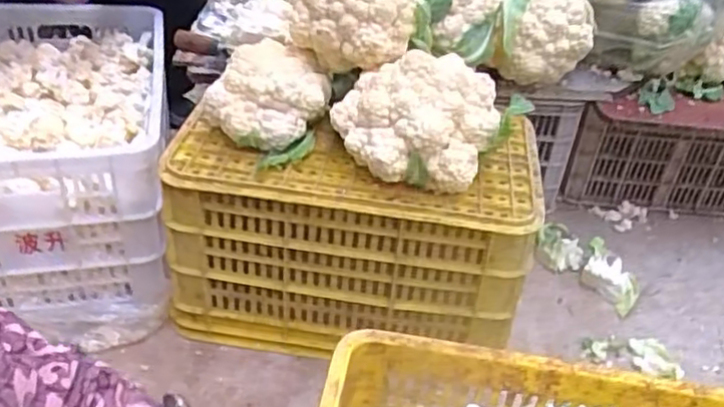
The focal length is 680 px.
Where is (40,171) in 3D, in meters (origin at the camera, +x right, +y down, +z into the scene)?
(-0.428, -0.042, 0.928)

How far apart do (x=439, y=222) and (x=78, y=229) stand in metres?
0.510

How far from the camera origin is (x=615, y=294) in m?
1.203

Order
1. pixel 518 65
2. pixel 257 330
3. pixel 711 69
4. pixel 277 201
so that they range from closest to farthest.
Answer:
pixel 277 201 < pixel 257 330 < pixel 518 65 < pixel 711 69

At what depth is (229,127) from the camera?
928 millimetres

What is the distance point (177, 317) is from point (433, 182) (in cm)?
44.1

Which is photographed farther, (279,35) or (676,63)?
(676,63)

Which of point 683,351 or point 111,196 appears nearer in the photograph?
point 111,196

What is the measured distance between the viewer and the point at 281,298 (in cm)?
98.7

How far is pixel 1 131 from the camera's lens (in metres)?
1.043

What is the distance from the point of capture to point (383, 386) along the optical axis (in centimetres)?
72.7

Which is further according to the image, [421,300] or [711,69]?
[711,69]

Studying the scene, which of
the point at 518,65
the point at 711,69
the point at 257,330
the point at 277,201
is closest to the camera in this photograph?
the point at 277,201

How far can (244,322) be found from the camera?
3.331 feet

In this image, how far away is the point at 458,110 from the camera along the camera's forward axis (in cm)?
87.5

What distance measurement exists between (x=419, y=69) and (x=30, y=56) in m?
0.712

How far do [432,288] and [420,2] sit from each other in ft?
1.308

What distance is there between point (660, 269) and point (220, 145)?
2.842 feet

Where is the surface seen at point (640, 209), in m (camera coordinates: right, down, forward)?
(0.604, 0.012, 1.458)

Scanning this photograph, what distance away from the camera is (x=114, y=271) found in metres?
1.041

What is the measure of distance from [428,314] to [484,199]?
18.7 cm

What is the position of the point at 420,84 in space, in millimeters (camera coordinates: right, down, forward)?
(75, -151, 868)

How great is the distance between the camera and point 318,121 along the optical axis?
3.216ft
